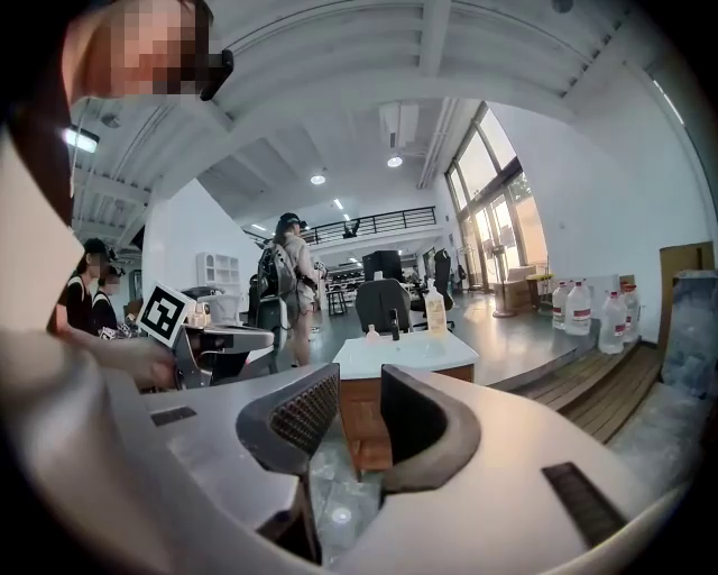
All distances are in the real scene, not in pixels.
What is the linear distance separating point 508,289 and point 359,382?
301.1 centimetres

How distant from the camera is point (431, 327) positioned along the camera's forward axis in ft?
2.87

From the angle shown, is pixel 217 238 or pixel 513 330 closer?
pixel 513 330

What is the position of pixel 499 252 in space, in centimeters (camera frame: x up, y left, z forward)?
(46.6, -226.7, 225.8)

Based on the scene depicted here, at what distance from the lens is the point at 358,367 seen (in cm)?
66.7

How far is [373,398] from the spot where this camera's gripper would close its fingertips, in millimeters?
691

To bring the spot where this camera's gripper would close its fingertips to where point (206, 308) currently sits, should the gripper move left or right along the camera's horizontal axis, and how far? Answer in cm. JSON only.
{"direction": "left", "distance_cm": 23.9}

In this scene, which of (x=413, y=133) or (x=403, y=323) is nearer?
(x=403, y=323)

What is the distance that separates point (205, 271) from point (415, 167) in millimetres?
7977

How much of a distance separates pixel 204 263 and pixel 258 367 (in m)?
3.42

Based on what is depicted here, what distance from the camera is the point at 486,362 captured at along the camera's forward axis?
48.58 inches

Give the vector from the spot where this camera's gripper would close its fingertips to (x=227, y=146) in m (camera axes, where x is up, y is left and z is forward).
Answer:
(1.474, 1.389, 1.119)

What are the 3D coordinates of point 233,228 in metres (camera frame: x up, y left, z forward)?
(1.411, 3.374, 3.844)

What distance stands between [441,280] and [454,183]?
188.89 inches

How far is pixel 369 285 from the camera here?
131.3 cm

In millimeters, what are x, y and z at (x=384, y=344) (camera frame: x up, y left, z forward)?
(-351, -138, 902)

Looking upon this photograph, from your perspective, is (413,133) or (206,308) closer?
(206,308)

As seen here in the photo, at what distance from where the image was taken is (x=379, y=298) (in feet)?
4.29

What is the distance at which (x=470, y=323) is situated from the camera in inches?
90.67

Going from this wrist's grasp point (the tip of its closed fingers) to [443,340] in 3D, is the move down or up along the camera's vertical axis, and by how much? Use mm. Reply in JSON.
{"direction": "down", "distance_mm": 251}

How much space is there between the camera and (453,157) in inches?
178.04

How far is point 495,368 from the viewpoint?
3.576 feet

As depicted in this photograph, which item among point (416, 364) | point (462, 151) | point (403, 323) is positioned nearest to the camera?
point (416, 364)

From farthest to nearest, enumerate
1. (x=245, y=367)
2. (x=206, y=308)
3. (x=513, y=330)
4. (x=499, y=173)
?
(x=499, y=173) > (x=513, y=330) > (x=245, y=367) > (x=206, y=308)

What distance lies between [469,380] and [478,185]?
16.877ft

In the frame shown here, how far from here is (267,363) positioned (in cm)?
98.9

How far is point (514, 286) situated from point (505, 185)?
7.472 ft
